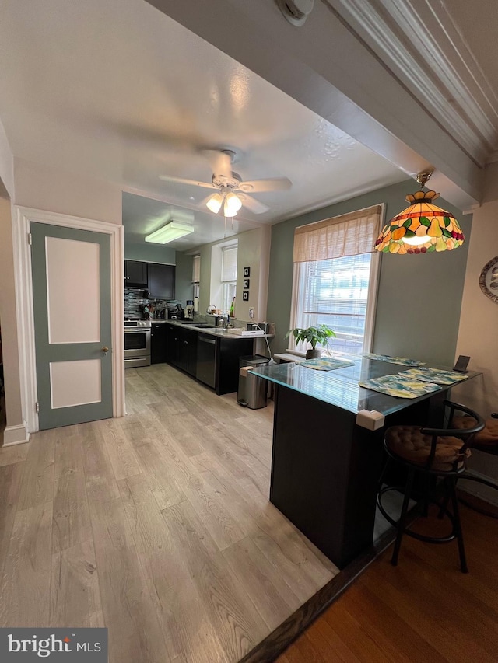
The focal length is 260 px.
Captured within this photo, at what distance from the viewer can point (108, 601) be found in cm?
118

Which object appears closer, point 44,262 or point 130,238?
point 44,262

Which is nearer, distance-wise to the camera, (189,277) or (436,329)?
(436,329)

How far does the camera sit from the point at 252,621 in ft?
3.69

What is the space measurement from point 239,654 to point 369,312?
2.60 m

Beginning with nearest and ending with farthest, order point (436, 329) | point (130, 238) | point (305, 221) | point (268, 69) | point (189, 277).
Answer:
1. point (268, 69)
2. point (436, 329)
3. point (305, 221)
4. point (130, 238)
5. point (189, 277)

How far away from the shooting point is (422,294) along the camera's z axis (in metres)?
2.33

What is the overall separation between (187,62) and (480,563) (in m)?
3.07

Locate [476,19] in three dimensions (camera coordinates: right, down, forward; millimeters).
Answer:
(954, -1308, 1086)

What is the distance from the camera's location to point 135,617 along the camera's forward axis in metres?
1.12

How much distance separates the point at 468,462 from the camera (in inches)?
81.4

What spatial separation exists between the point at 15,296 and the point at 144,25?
2240 mm

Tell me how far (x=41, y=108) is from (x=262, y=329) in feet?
10.3

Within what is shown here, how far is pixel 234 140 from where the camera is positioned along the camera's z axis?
73.1 inches

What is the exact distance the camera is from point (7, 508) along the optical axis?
5.46 feet

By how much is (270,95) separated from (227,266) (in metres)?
3.76

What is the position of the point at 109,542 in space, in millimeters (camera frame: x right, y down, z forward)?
(-789, 1195, 1463)

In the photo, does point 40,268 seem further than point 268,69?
Yes

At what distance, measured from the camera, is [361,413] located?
111 cm

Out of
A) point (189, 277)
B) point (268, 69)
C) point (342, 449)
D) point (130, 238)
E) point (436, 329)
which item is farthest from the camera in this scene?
point (189, 277)

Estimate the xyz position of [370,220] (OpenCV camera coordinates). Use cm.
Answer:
(124, -114, 264)

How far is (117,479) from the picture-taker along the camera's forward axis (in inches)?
78.3

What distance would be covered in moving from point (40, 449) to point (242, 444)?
181 centimetres
